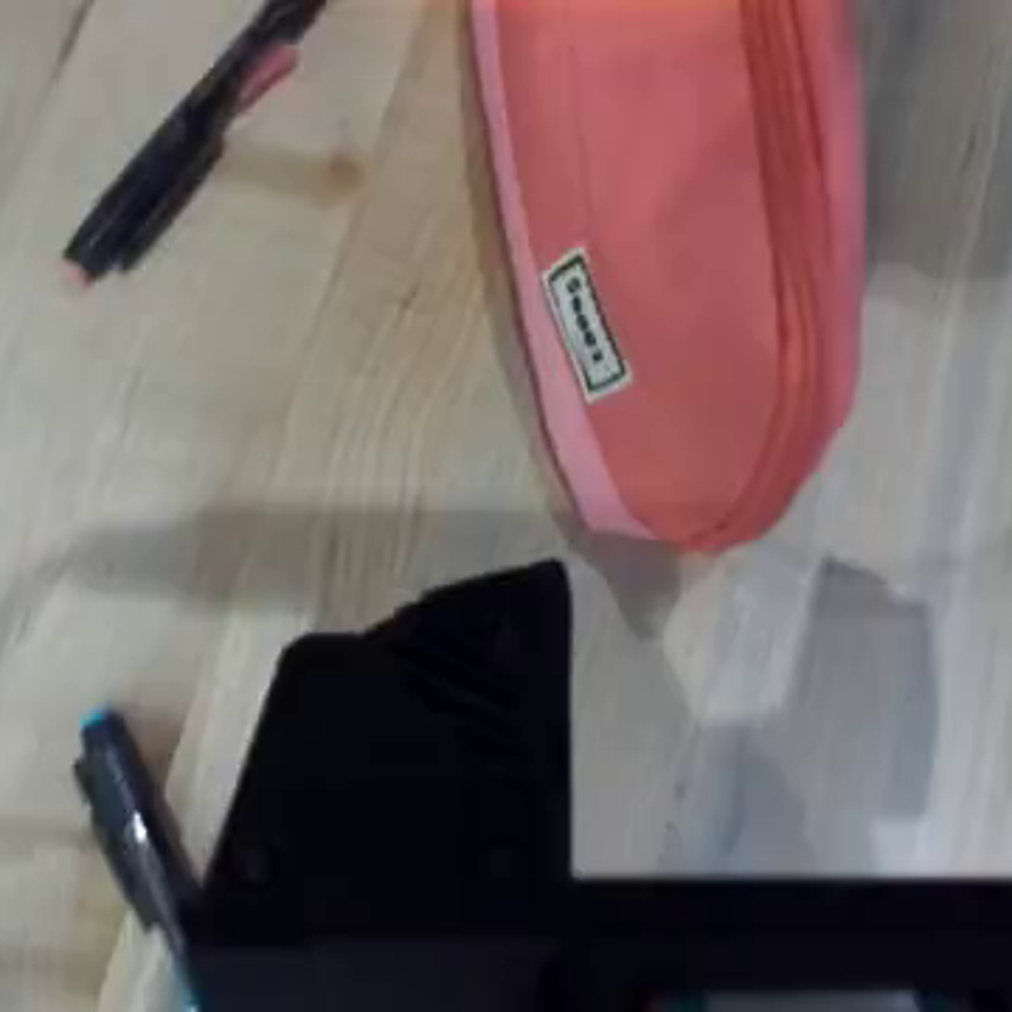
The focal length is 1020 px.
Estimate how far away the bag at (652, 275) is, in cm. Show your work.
True size ≈ 9.2 cm
Edge pixels: (515, 275), (864, 275)
Apparent size = 864 − 515 = 349 px
Depth = focal length × true size / apparent size = 1020 × 9.2 / 349 = 26.9 cm
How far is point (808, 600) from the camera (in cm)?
31.1
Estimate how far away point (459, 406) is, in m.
0.30
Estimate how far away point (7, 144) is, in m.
0.29
